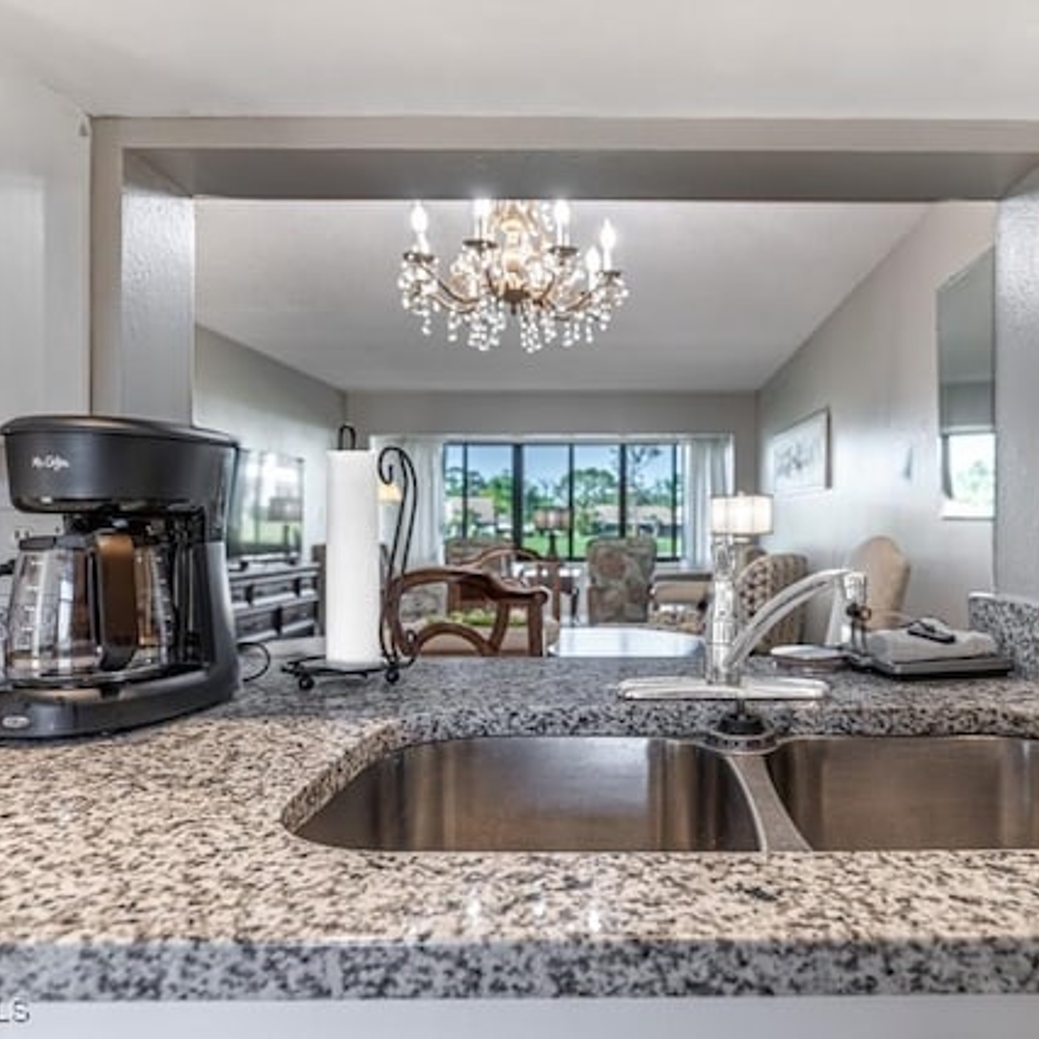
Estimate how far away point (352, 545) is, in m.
1.250
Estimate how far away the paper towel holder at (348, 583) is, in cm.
131.3
